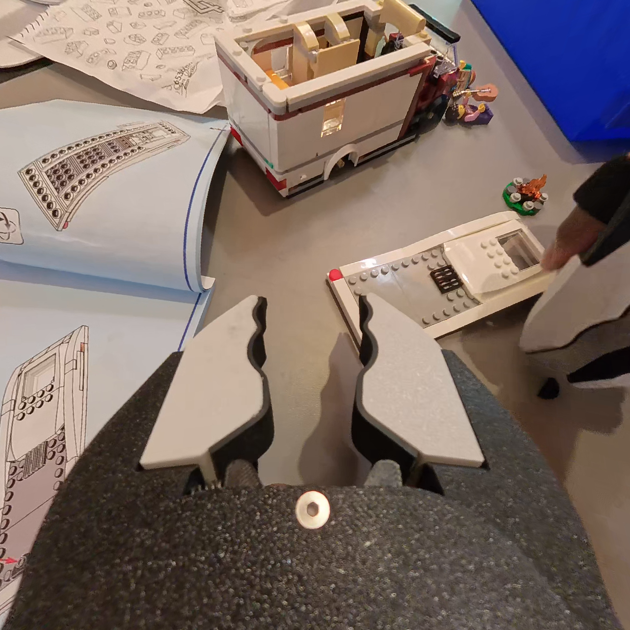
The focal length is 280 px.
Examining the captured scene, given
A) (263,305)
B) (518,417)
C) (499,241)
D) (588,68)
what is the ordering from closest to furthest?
(263,305) → (518,417) → (499,241) → (588,68)

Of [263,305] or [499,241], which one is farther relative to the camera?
[499,241]

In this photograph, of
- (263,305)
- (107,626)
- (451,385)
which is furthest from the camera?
(263,305)

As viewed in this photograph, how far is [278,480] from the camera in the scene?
0.139m

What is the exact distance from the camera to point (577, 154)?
261 mm

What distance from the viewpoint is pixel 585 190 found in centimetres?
12.3

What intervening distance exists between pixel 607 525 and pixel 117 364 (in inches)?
10.62

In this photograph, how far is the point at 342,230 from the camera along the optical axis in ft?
0.660

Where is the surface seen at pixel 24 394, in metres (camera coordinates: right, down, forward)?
(-0.142, 0.039, 0.137)

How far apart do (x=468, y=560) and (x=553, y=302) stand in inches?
5.10

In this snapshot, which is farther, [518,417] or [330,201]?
[330,201]

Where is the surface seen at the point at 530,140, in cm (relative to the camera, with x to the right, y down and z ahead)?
(19.7, -16.0, 26.1)

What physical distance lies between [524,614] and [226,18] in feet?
1.309

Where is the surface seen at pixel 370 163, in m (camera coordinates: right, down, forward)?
(0.044, -0.122, 0.229)

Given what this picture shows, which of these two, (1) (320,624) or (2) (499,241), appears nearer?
(1) (320,624)

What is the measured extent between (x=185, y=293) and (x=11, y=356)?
88mm

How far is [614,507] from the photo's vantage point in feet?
0.495

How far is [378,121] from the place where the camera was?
198 mm

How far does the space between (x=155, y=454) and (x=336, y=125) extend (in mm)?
197

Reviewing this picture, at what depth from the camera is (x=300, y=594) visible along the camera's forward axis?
1.58 inches

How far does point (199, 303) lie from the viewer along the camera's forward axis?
0.534ft

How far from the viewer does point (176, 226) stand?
14.0cm

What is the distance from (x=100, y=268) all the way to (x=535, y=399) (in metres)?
0.255
